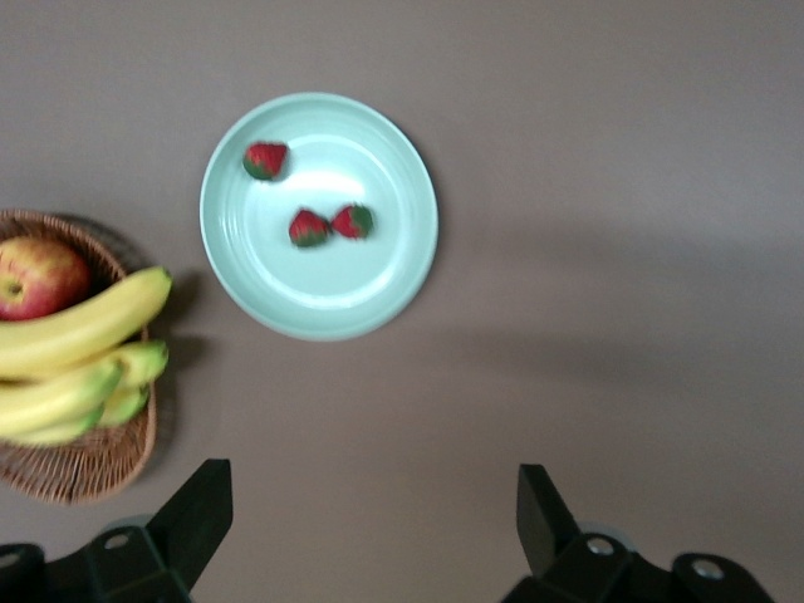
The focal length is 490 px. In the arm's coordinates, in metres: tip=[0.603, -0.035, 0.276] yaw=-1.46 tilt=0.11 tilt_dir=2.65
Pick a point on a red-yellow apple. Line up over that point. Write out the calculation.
Red-yellow apple: at (45, 277)
Spot straight below the gripper: (415, 319)
Gap right in the picture ~ -0.292 m
Gap up in the picture ~ 0.049 m
Picture right, in the arm's axes = (cos(yaw), sin(yaw)) = (cos(-1.46), sin(-1.46)) = (0.111, -0.994)
Picture up, in the arm's axes = (-sin(yaw), cos(yaw)) = (0.994, 0.111)
Move = gap right * picture right + gap up * picture up = -0.292 * (0.111, -0.994) + 0.049 * (0.994, 0.111) = (0.016, 0.296) m
Goal = tip + move = (0.603, -0.035) + (0.016, 0.296) = (0.619, 0.261) m
Distance to move = sqrt(0.016**2 + 0.296**2) = 0.296 m
Already lined up (within 0.02 m)? 0.296 >= 0.02, so no
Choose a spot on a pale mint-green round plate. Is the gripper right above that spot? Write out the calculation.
Pale mint-green round plate: at (336, 289)
Spot straight below the gripper: (415, 319)
Gap right in the picture ~ -0.068 m
Gap up in the picture ~ 0.029 m
Picture right, in the arm's axes = (cos(yaw), sin(yaw)) = (cos(-1.46), sin(-1.46)) = (0.111, -0.994)
Picture up, in the arm's axes = (-sin(yaw), cos(yaw)) = (0.994, 0.111)
Move = gap right * picture right + gap up * picture up = -0.068 * (0.111, -0.994) + 0.029 * (0.994, 0.111) = (0.021, 0.071) m
Goal = tip + move = (0.603, -0.035) + (0.021, 0.071) = (0.624, 0.036) m
Distance to move = sqrt(0.021**2 + 0.071**2) = 0.074 m
Lined up (within 0.02 m)? 0.074 >= 0.02, so no
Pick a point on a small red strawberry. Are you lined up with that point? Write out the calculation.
Small red strawberry: at (264, 157)
Spot straight below the gripper: (415, 319)
Gap right in the picture ~ -0.116 m
Gap up in the picture ~ 0.139 m
Picture right, in the arm's axes = (cos(yaw), sin(yaw)) = (cos(-1.46), sin(-1.46)) = (0.111, -0.994)
Picture up, in the arm's axes = (-sin(yaw), cos(yaw)) = (0.994, 0.111)
Move = gap right * picture right + gap up * picture up = -0.116 * (0.111, -0.994) + 0.139 * (0.994, 0.111) = (0.125, 0.131) m
Goal = tip + move = (0.603, -0.035) + (0.125, 0.131) = (0.728, 0.096) m
Distance to move = sqrt(0.125**2 + 0.131**2) = 0.181 m
Lined up (within 0.02 m)? 0.181 >= 0.02, so no
